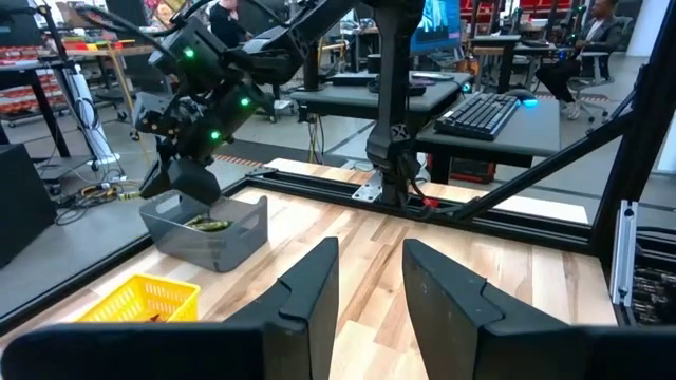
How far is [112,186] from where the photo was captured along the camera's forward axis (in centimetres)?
282.0

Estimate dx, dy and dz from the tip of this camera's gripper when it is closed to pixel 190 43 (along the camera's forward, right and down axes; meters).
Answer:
(0.275, -0.180, -0.188)

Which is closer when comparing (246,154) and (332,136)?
(246,154)

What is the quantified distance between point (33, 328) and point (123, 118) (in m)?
5.009

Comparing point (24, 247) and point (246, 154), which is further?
point (246, 154)

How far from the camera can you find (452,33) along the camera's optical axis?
1287mm

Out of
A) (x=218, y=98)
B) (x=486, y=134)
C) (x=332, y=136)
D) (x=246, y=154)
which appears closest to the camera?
(x=218, y=98)

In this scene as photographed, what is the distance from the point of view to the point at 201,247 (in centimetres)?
53.5

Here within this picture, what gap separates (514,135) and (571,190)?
6.479 ft

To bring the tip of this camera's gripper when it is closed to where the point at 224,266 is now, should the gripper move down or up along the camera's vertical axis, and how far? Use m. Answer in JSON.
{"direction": "down", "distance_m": 0.098}

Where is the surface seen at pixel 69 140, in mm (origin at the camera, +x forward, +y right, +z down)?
(3512, -2822, -541)

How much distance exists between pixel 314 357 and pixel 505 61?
3.834 m

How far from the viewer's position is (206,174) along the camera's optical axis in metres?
0.422

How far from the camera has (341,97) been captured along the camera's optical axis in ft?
3.457

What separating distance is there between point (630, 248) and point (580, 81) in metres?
3.924

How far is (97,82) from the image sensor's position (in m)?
4.477

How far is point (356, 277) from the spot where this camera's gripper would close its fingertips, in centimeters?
43.8

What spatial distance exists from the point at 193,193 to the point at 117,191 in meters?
2.905

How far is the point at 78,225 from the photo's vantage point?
92.55 inches

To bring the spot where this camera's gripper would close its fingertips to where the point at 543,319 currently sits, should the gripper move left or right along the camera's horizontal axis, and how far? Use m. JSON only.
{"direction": "right", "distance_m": 0.026}

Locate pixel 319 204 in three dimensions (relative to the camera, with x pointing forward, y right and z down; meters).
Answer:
(0.744, -0.047, 0.024)

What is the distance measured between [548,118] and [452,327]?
3.881 feet

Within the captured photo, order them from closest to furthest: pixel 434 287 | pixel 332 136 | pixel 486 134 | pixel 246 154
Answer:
1. pixel 434 287
2. pixel 486 134
3. pixel 246 154
4. pixel 332 136

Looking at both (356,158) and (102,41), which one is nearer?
(356,158)

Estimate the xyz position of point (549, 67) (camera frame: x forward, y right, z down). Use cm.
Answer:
(347.8, 214.3, -129.5)

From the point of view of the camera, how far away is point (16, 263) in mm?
1988

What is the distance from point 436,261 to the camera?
8.7 centimetres
